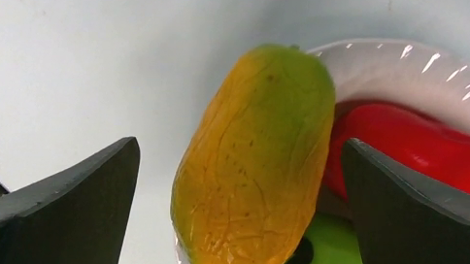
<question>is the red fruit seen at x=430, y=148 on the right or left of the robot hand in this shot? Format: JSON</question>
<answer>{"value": "right"}</answer>
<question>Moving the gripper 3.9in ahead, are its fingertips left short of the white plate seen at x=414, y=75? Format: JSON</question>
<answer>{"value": false}</answer>
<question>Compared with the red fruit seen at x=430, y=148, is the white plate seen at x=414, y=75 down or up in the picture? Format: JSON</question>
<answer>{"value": "up"}</answer>
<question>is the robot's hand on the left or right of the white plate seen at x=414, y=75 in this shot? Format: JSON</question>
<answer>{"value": "left"}</answer>
